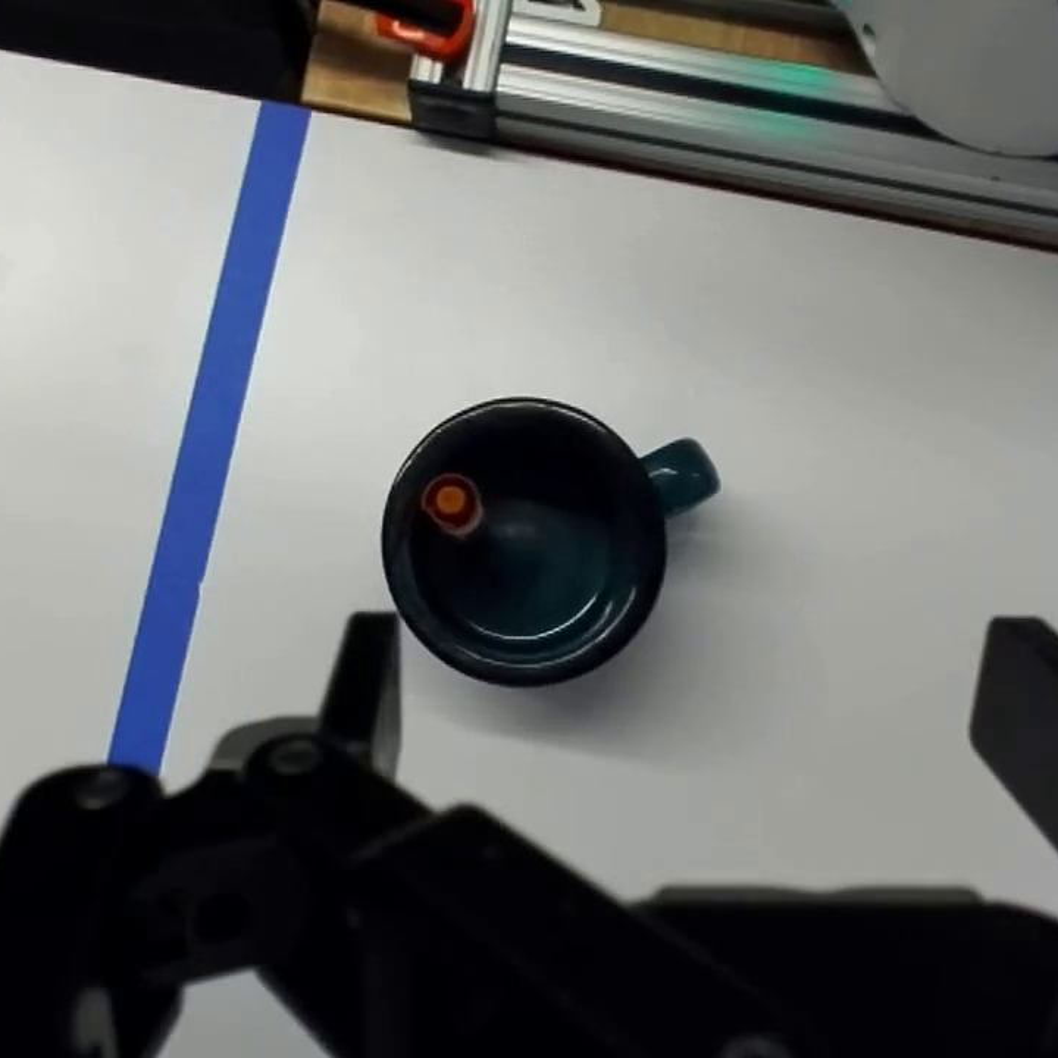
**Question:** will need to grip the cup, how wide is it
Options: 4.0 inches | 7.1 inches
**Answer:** 4.0 inches

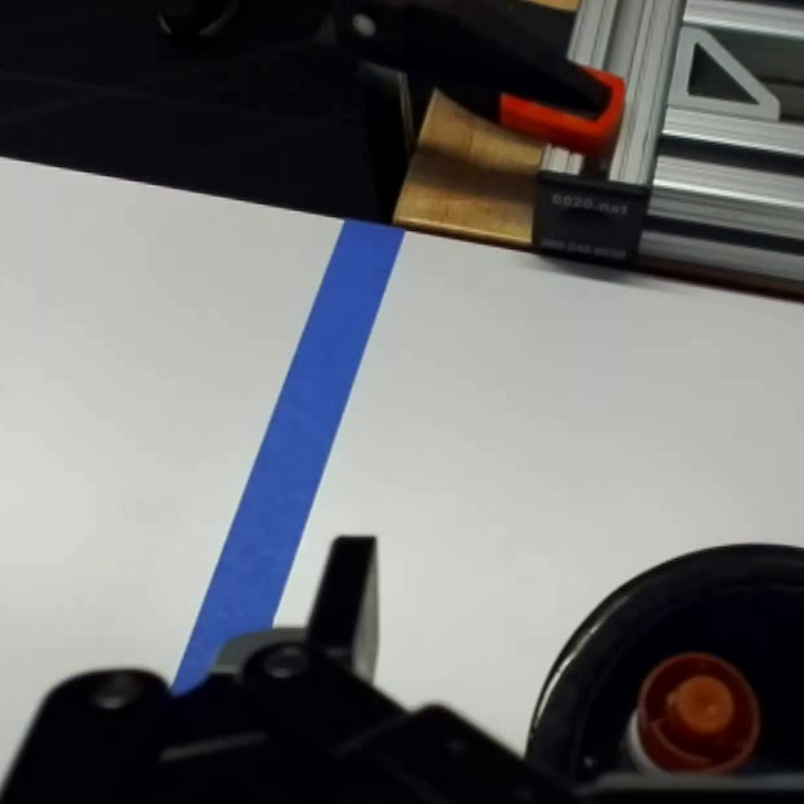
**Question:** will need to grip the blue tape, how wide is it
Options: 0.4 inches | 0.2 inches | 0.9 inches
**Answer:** 0.9 inches

